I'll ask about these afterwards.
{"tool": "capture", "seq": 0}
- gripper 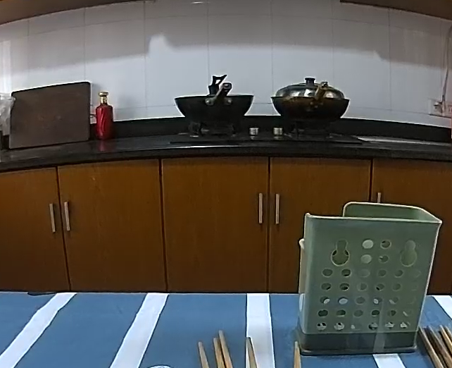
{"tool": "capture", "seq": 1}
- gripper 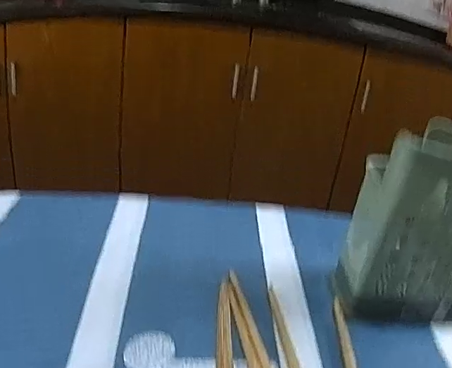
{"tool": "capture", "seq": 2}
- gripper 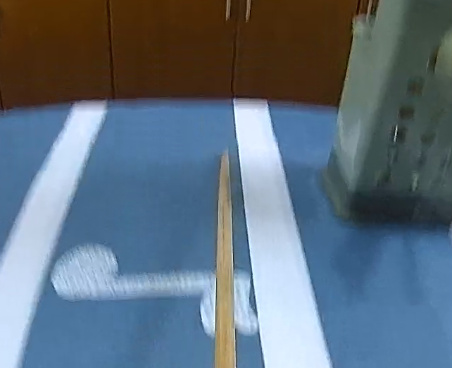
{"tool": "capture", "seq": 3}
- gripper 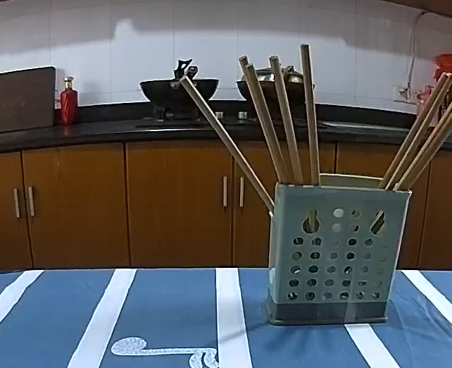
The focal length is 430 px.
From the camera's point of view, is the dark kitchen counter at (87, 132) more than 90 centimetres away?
yes
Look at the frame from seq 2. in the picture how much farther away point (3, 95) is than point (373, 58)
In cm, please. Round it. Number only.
108
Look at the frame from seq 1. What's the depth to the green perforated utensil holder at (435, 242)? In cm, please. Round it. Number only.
27
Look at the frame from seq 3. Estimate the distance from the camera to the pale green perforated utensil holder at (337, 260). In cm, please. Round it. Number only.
41
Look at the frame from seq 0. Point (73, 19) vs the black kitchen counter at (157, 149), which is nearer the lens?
black kitchen counter at (157, 149)
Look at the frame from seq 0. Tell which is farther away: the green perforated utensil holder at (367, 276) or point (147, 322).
point (147, 322)
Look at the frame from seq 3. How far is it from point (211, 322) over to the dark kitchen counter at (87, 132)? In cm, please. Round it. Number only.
125
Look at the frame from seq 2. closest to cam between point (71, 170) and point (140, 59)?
point (71, 170)
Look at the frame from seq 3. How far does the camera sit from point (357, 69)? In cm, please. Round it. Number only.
211
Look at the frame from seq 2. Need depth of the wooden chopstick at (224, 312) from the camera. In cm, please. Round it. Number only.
14
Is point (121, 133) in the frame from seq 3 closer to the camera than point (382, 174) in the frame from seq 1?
no
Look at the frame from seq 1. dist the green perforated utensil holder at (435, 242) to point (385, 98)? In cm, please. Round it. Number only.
128
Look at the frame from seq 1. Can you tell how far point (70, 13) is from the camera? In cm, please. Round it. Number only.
120
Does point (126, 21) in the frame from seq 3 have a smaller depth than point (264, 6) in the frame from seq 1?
no
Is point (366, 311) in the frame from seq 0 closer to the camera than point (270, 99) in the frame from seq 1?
yes
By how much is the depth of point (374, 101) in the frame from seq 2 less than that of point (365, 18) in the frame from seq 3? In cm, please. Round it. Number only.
186
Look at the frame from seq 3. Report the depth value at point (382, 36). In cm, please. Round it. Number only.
209
